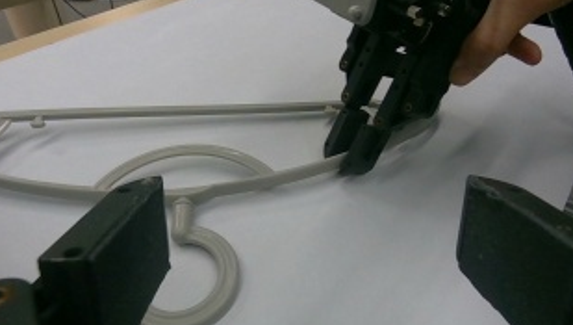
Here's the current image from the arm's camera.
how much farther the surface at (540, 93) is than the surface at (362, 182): 9.6 centimeters
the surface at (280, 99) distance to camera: 36.6 centimeters
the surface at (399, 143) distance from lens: 31.5 centimeters
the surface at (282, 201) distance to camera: 26.9 centimeters
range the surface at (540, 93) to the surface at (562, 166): 10.8 centimeters
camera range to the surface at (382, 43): 26.0 centimeters
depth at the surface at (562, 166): 30.1 centimeters
